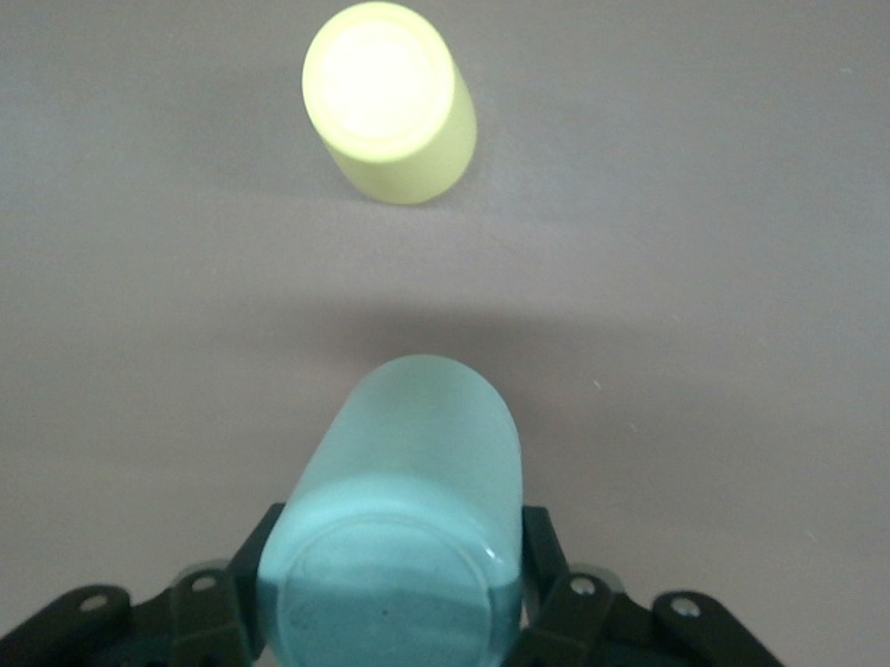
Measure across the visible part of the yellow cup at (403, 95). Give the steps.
Actual size ≈ 5.6 cm
Endpoints: (322, 137), (456, 69)
Apparent size = sqrt((456 - 322)^2 + (137 - 69)^2) = 150 px
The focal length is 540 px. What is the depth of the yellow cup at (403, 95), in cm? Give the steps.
Distance = focal length * actual size / apparent size = 540 * 5.6 / 150 = 20.2 cm
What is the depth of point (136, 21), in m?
0.272
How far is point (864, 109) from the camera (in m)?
0.269
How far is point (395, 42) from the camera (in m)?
0.193
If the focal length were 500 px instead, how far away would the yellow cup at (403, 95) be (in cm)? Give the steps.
Distance = focal length * actual size / apparent size = 500 * 5.6 / 150 = 18.7 cm
